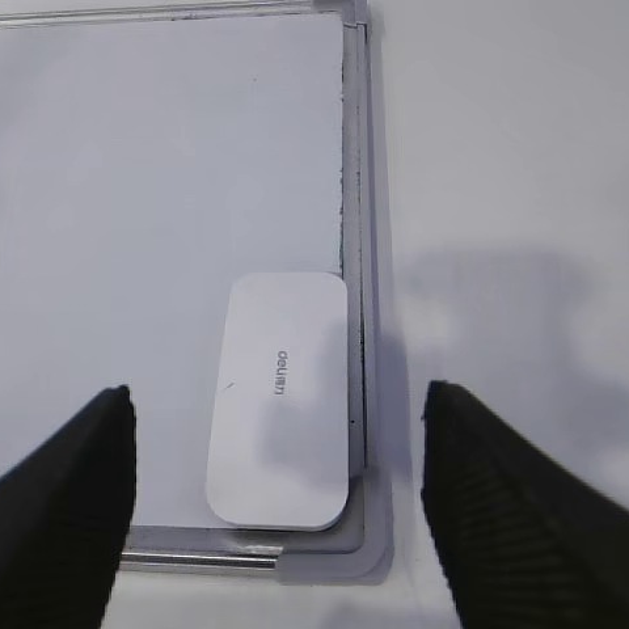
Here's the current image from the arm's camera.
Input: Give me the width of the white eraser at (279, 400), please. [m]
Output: 0.062 m wide.
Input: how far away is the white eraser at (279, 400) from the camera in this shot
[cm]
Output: About 29.9 cm.
